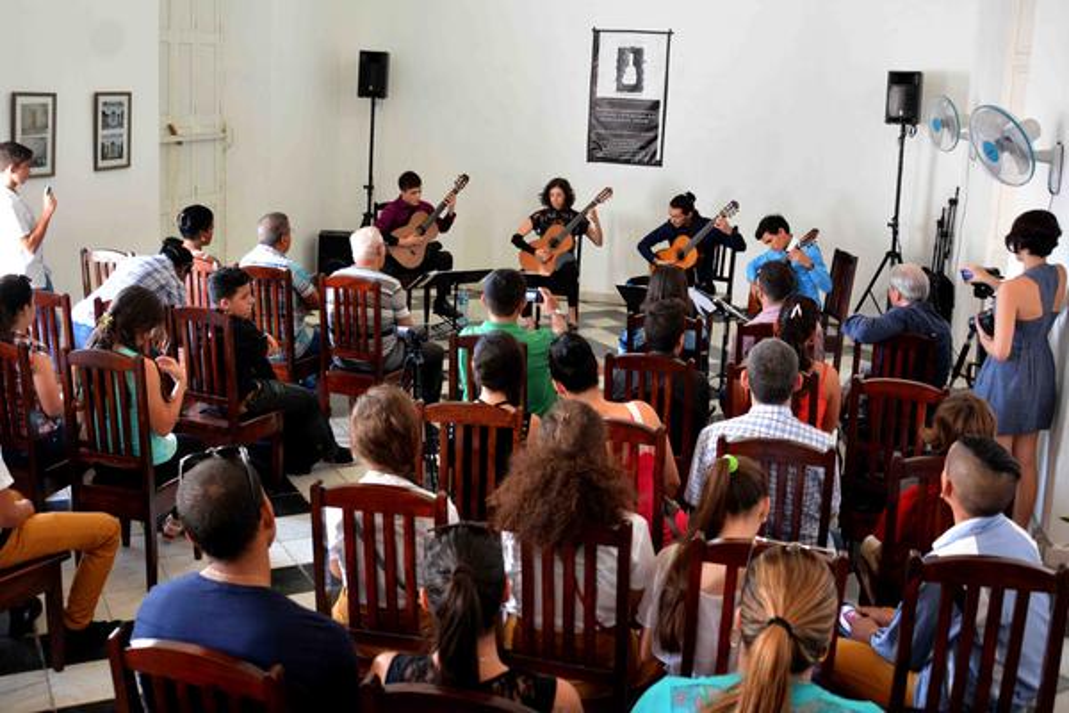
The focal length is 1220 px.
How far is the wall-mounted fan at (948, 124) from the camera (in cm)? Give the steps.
Opposite edges: (937, 96), (951, 151)
True size: about 36.0 cm
Size in pixels = sqrt((951 - 937)^2 + (151 - 96)^2) = 57 px
Depth = focal length * true size / size in pixels = 1220 * 36.0 / 57 = 770.5 cm
